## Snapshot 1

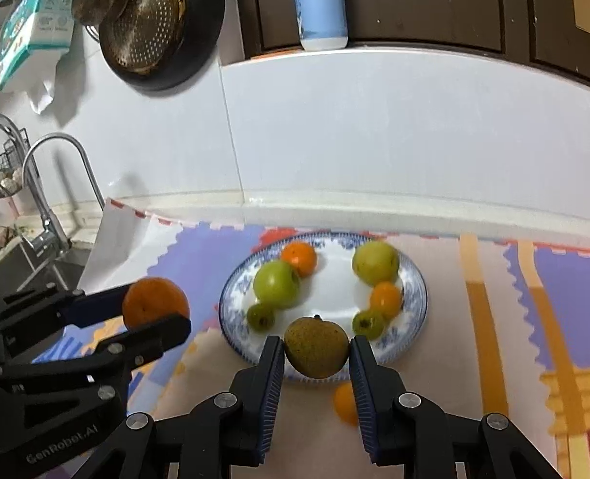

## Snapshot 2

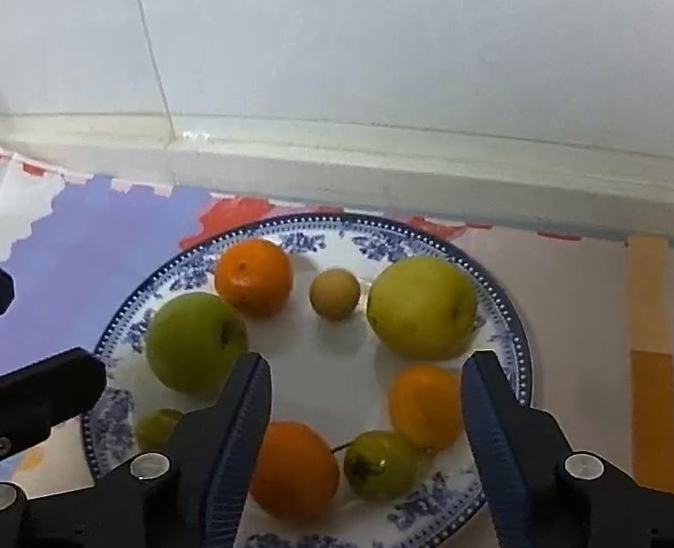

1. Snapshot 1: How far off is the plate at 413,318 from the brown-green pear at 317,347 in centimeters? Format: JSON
{"value_cm": 18.0}
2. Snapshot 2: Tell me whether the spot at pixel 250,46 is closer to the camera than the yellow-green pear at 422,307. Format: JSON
{"value": false}
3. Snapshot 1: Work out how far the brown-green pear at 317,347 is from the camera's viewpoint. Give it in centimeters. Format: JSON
{"value_cm": 10.7}
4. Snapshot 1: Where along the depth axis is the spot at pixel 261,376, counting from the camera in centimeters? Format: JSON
{"value_cm": 8.9}
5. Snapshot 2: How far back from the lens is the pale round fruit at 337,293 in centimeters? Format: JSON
{"value_cm": 26.3}
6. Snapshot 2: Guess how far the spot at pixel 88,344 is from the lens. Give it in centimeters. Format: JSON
{"value_cm": 28.1}
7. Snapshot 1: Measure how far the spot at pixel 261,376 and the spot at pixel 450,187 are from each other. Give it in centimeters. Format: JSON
{"value_cm": 33.7}
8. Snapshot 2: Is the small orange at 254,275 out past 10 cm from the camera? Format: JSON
{"value": true}
